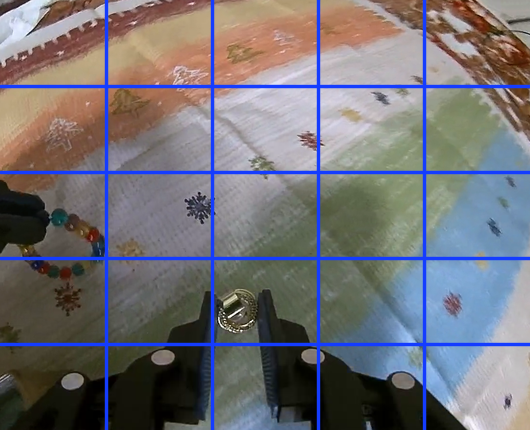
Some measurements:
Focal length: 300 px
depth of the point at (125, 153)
The point at (125, 153) lies at roughly 0.22 metres from the camera.
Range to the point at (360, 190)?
By my estimate, the point at (360, 190) is 0.24 metres from the camera.
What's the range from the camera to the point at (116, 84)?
The point at (116, 84) has a depth from the camera of 0.25 metres.
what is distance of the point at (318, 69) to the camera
The depth of the point at (318, 69) is 0.31 metres.
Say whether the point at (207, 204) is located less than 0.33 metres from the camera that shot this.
yes
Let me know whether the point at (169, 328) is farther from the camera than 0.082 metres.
yes
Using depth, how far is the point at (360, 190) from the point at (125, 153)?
The estimated distance from the point at (125, 153) to the point at (360, 190) is 0.20 metres.
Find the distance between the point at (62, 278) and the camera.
The point at (62, 278) has a depth from the camera of 0.17 metres.
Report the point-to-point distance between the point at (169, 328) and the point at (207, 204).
The Euclidean distance from the point at (169, 328) to the point at (207, 204) measures 0.09 metres.
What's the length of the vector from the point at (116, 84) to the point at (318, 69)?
The real-world distance between the point at (116, 84) and the point at (318, 69) is approximately 0.22 metres.
